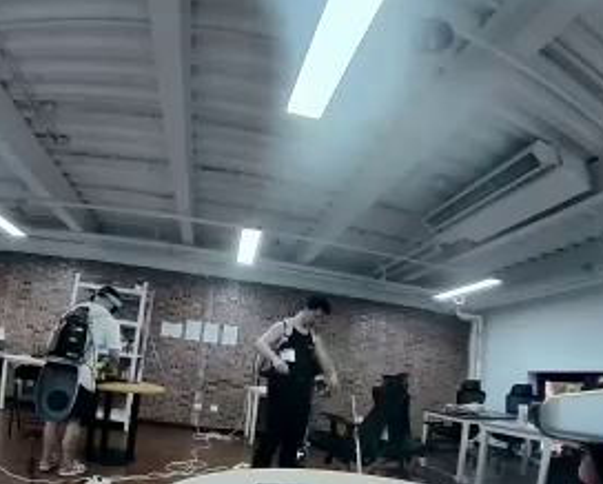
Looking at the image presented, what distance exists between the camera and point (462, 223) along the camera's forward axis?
3.203m

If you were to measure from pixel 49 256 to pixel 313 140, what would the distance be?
13.283ft

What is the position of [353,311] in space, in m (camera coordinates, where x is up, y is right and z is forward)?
(-1.047, 0.815, 5.074)

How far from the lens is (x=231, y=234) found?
4.582 meters

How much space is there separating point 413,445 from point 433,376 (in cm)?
269.1

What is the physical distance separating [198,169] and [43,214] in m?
2.664

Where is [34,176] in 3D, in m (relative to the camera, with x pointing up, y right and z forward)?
(0.764, -2.524, 2.684)

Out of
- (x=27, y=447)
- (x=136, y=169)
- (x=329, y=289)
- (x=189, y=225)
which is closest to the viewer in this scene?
(x=27, y=447)

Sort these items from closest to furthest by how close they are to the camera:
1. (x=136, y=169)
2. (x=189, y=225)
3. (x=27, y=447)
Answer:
(x=27, y=447) < (x=136, y=169) < (x=189, y=225)

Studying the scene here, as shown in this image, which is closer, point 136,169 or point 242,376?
point 136,169

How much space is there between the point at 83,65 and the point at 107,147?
1049 mm

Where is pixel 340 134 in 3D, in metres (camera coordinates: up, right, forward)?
(0.861, 0.315, 2.734)

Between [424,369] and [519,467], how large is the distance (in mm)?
2073

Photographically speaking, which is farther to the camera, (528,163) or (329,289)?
(329,289)

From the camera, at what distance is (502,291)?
479.2 cm

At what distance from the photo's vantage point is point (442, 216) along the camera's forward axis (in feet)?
10.569

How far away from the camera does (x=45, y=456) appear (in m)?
1.714

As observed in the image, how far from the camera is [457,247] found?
4106 millimetres

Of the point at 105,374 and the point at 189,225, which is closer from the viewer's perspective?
the point at 105,374

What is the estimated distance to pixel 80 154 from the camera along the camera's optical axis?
9.756ft

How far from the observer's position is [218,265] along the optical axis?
4799 millimetres

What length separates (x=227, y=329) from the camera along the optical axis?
4576 mm

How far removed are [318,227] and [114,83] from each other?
269.1 centimetres
